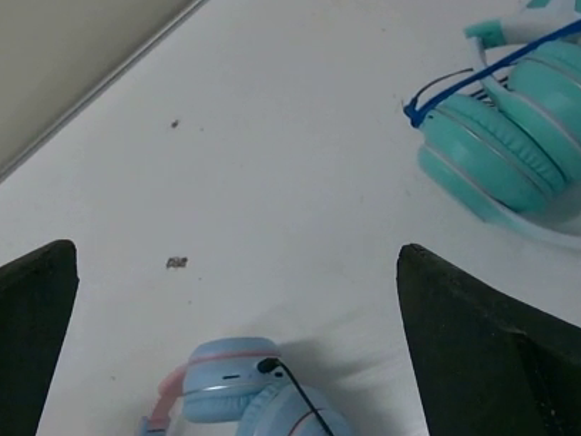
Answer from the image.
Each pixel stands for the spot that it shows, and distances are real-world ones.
What is the direct line distance between the point at (294, 422) and the point at (77, 423)? Answer: about 12.5 in
the depth at the point at (238, 282)? Answer: about 19.5 in
With the point at (432, 268) as zero, what's the depth of the point at (93, 164)? Answer: about 22.7 in
Given 30 in, is the point at (294, 422) nearer the camera than that? Reply YES or NO. Answer: YES
Which is the far one, the point at (570, 336) or the point at (173, 282)? Answer: the point at (173, 282)
In this picture, how far from the camera is the point at (77, 423)? Answer: about 22.1 in
How far is the point at (173, 282) away from the point at (238, 282)? Answer: about 3.3 in
